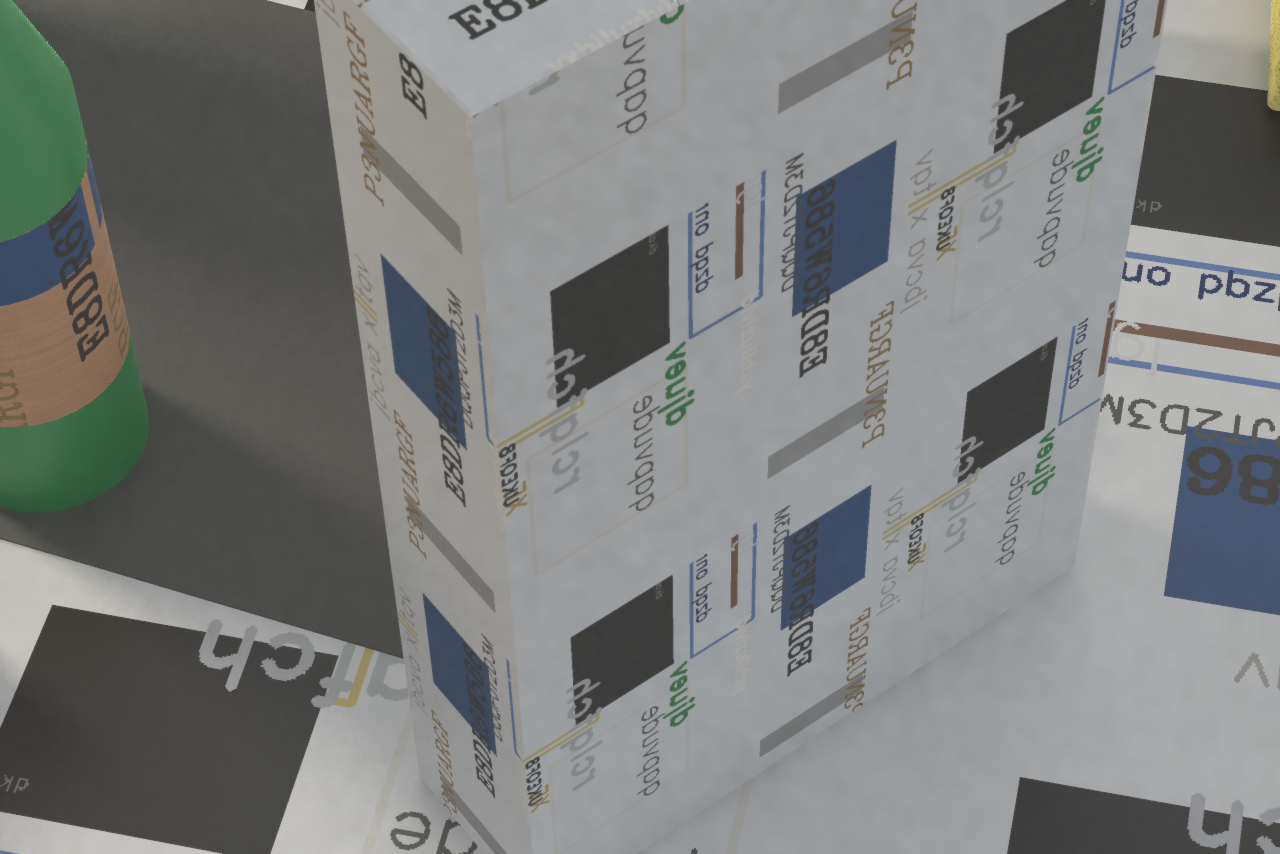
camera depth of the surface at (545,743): 72.8 cm
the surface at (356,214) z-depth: 63.3 cm
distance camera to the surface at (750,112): 61.0 cm
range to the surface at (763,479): 71.1 cm
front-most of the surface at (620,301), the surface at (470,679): The surface at (620,301)
